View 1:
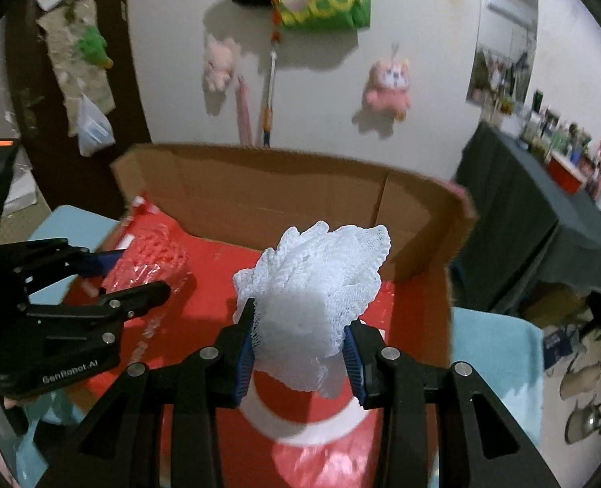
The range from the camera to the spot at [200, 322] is 9.3 in.
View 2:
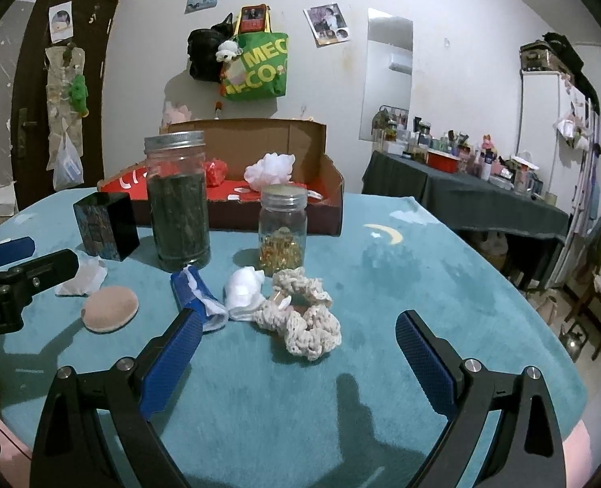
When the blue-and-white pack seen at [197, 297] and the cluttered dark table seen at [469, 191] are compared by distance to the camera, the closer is the blue-and-white pack.
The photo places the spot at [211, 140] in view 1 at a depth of 49.8 in.
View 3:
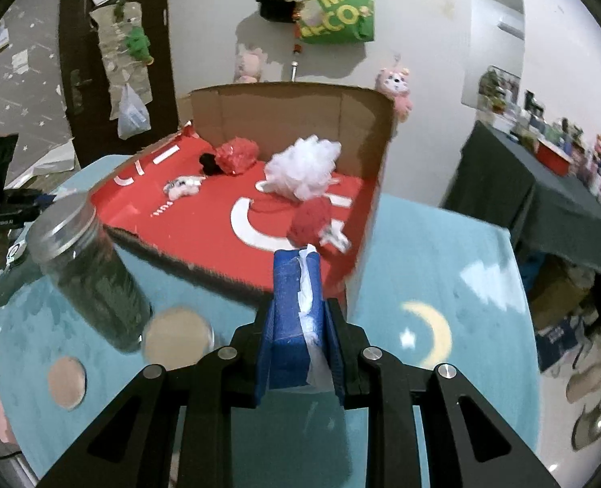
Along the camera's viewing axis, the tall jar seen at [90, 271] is 4.4 in out.
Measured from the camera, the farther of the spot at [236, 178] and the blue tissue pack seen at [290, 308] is the spot at [236, 178].
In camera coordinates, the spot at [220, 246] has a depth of 10.0 in.
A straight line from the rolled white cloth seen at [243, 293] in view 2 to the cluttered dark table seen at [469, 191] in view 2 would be 36.5 in long.
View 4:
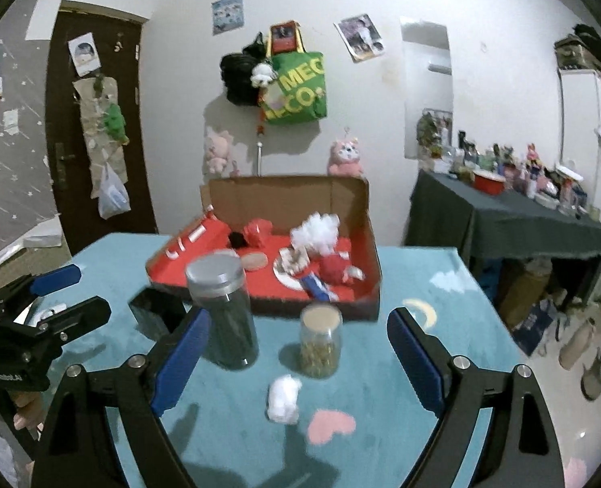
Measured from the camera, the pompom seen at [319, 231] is 17.7 in away.
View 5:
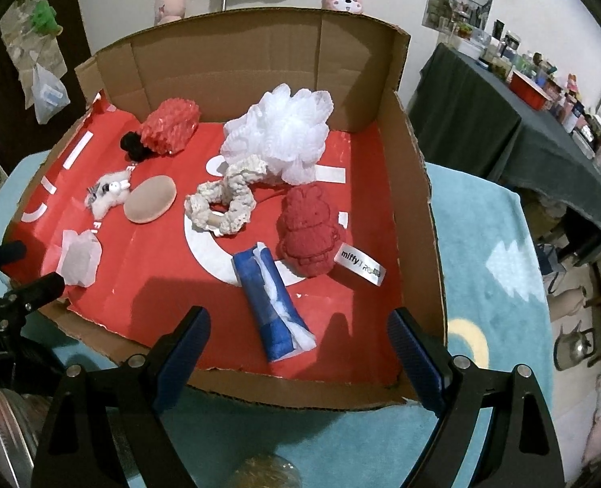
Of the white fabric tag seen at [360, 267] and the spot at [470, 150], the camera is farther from the spot at [470, 150].
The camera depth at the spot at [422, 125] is 35.9 in.
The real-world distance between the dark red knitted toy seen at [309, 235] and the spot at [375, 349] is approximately 3.4 in.
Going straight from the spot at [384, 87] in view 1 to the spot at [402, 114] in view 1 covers 5.4 in.
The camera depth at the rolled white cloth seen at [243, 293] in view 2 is 6.9 in.
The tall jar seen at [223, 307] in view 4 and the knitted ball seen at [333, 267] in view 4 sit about 8.6 in from each other.
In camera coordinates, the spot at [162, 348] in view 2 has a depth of 2.9 in.
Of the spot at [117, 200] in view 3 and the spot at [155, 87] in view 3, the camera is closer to the spot at [117, 200] in view 3.
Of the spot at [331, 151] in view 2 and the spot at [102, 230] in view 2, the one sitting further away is the spot at [331, 151] in view 2.
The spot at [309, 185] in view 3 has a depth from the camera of 11.3 in.
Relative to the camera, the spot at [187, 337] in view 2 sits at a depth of 3.7 in.
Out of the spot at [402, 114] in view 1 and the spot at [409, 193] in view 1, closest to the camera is the spot at [409, 193] in view 1.
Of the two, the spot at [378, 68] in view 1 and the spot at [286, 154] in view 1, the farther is the spot at [378, 68] in view 1.
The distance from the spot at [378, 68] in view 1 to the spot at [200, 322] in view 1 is 39.0 in.
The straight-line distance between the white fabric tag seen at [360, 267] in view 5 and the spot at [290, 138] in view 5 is 4.1 in.
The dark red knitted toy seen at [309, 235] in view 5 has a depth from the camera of 6.2 in.
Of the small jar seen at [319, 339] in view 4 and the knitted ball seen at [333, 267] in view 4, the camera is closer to the small jar.
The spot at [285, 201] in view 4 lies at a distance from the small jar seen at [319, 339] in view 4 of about 14.4 in.
